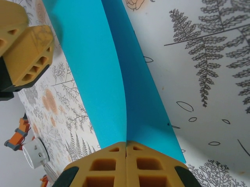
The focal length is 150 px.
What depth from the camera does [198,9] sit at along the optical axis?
6.5cm

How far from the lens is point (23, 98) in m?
0.482

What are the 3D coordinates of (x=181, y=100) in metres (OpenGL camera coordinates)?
(0.031, -0.004, -0.084)

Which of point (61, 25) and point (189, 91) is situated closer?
point (189, 91)

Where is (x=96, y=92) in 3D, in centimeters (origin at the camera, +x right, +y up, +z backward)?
(-2.6, 0.1, -13.7)

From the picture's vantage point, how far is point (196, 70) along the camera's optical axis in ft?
0.242

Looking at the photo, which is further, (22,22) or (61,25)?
(61,25)

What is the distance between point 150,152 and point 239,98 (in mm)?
46

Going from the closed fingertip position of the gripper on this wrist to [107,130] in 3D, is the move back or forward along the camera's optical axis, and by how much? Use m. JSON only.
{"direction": "forward", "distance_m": 0.056}

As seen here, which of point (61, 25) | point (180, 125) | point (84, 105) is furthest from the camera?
point (84, 105)

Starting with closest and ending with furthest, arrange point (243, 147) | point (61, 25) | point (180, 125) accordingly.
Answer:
point (243, 147) → point (180, 125) → point (61, 25)

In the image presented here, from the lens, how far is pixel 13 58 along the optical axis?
0.467 ft

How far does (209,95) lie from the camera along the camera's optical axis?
7.3 cm

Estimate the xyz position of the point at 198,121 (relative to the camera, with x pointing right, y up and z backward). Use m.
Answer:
(0.039, -0.015, -0.081)

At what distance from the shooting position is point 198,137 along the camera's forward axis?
83 millimetres

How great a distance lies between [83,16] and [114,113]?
3.05 inches

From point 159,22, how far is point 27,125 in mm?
698

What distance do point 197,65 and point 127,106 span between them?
51 mm

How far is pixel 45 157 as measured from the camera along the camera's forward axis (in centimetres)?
46.6

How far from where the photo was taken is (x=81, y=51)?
132 millimetres

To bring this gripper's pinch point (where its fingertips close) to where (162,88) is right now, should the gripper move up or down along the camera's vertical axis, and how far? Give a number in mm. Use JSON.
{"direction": "up", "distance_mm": 37}

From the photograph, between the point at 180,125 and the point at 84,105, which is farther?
the point at 84,105

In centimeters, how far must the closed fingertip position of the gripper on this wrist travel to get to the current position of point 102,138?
7.8

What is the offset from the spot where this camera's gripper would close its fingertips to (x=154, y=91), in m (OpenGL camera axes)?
(0.017, 0.036, 0.000)

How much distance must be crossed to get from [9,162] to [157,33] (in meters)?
0.735

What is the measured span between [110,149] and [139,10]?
7.8 cm

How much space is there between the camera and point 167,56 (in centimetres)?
8.2
